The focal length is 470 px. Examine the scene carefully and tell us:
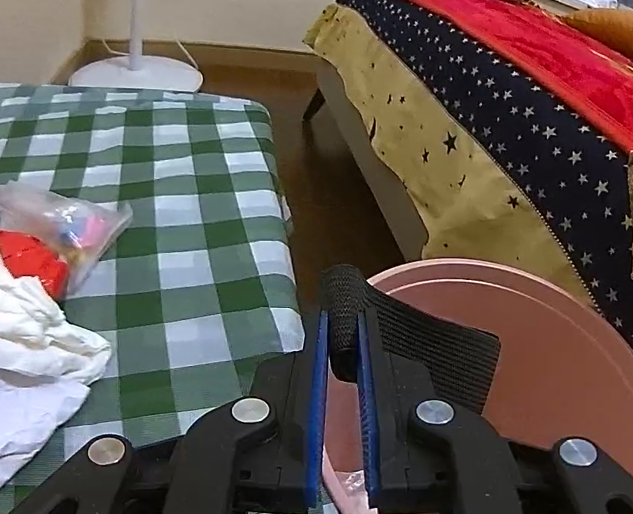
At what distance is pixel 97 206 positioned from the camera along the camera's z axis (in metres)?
0.281

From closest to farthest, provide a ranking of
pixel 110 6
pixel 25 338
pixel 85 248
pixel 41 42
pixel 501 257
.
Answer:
1. pixel 25 338
2. pixel 85 248
3. pixel 501 257
4. pixel 41 42
5. pixel 110 6

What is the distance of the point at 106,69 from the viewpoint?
1.146 m

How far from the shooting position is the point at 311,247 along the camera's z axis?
894mm

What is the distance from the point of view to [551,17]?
778 millimetres

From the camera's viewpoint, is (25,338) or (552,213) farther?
(552,213)

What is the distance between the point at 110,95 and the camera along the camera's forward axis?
1.373 ft

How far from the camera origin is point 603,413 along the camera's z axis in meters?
0.294

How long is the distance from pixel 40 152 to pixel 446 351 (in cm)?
37.6

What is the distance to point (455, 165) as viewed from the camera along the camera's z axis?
20.24 inches

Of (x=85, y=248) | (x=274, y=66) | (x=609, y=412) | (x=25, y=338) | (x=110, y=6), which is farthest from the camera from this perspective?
(x=274, y=66)

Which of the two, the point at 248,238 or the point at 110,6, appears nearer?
the point at 248,238

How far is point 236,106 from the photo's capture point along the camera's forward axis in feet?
1.477

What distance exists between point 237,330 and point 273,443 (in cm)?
17.6

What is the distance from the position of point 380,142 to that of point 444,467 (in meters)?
0.653

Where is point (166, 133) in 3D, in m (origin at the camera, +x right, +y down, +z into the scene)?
(-0.138, -0.109, 0.399)

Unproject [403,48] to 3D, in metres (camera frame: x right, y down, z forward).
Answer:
(0.132, -0.317, 0.652)

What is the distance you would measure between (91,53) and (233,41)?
47.1 cm

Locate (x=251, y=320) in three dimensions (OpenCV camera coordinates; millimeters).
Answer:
(-36, 36, 257)

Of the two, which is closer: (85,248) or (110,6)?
(85,248)

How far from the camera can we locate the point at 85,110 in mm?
400

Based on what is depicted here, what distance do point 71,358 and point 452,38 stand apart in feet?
1.802

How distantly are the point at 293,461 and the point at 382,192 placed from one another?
2.197 feet
